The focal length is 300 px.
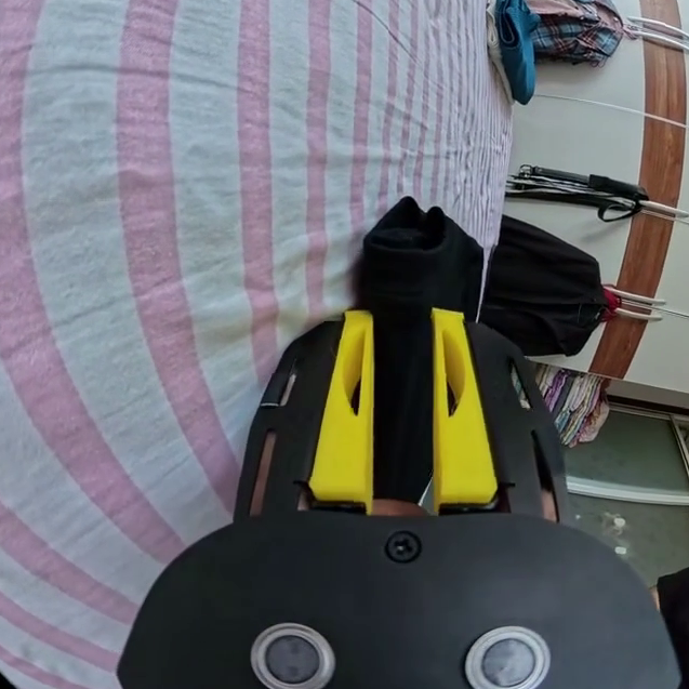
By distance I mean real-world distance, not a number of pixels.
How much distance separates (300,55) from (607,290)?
178.5cm

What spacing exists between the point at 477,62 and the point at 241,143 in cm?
46.0

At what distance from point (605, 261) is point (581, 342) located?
0.463 m

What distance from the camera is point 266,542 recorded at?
52mm

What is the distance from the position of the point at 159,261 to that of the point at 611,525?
255.3 cm

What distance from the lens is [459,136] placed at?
0.300m

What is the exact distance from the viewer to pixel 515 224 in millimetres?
1238

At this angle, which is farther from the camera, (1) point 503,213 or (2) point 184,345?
(1) point 503,213

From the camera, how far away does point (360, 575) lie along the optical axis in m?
0.046

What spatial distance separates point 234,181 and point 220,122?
1.9 centimetres

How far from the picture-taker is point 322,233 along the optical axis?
0.136 metres

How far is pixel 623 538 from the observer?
1232 mm

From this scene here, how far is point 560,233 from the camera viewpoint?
1230 mm

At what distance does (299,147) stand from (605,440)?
113.25 inches

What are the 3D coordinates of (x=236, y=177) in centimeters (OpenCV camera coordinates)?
(-3.6, -5.1, 8.5)

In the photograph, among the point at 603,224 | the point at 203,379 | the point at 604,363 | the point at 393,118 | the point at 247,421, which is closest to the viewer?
the point at 203,379

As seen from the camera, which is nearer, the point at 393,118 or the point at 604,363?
the point at 393,118

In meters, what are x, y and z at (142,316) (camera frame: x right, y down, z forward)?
(-0.056, -0.006, 0.074)

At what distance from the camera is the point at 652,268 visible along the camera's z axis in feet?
3.335

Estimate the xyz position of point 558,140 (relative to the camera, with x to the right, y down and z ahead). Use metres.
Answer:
(1.018, -0.985, 1.015)

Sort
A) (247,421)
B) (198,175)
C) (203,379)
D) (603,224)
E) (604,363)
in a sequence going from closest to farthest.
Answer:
(198,175)
(203,379)
(247,421)
(603,224)
(604,363)

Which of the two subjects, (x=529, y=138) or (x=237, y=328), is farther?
(x=529, y=138)

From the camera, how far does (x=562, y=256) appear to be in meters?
1.171
